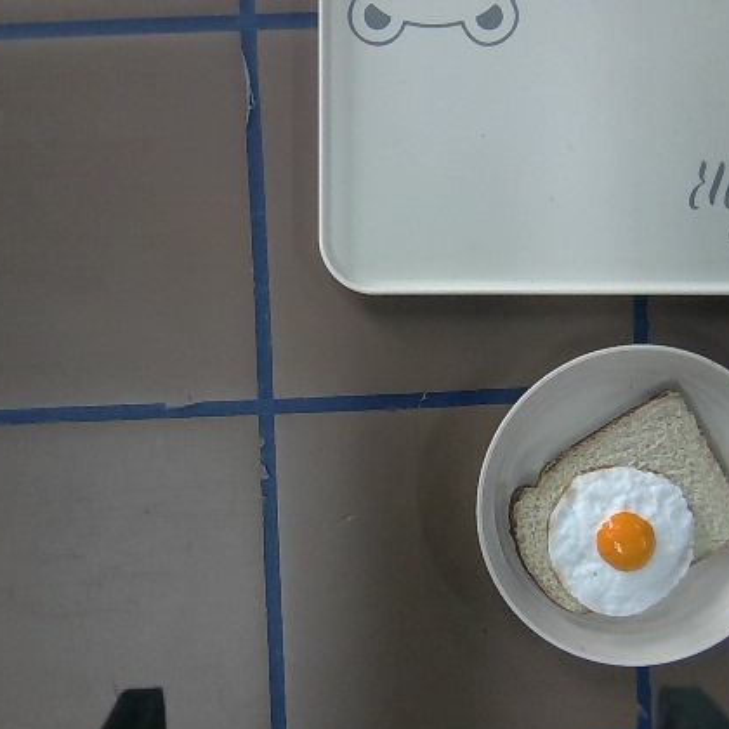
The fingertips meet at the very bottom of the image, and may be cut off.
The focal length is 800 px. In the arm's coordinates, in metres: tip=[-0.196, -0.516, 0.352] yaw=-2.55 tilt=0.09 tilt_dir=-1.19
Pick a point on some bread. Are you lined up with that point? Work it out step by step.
Bread: at (658, 438)
Spot straight below the gripper: (355, 498)
Error right in the picture ~ 0.187 m
Error up in the picture ~ 0.035 m
Picture right, in the arm's axes = (cos(yaw), sin(yaw)) = (cos(-2.55), sin(-2.55)) = (-0.830, -0.558)
Picture up, in the arm's axes = (-sin(yaw), cos(yaw)) = (0.558, -0.830)
Move = error right * picture right + error up * picture up = 0.187 * (-0.830, -0.558) + 0.035 * (0.558, -0.830) = (-0.136, -0.133) m
Target = tip + move = (-0.196, -0.516) + (-0.136, -0.133) = (-0.332, -0.649) m
Distance to move = sqrt((-0.136)**2 + (-0.133)**2) = 0.190 m
Lined up (within 0.02 m)? 0.190 >= 0.02, so no
